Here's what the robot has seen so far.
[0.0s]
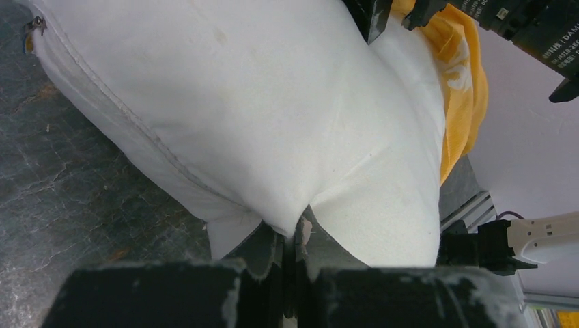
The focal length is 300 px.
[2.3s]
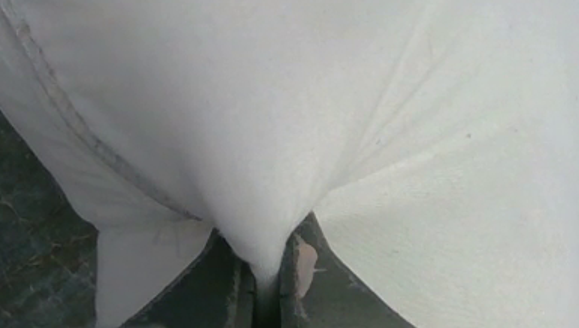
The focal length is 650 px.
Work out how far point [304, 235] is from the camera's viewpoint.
11.4 cm

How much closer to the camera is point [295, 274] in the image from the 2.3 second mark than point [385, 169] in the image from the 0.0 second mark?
7.6 cm

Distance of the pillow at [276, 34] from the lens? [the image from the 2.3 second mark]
13.3 cm

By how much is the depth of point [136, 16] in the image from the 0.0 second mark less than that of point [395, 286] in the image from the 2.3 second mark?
2.7 cm

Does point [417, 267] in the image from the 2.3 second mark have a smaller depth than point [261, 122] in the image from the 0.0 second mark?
No

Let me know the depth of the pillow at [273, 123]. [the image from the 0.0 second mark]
13.0 cm

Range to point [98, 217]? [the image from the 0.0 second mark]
27.6 cm

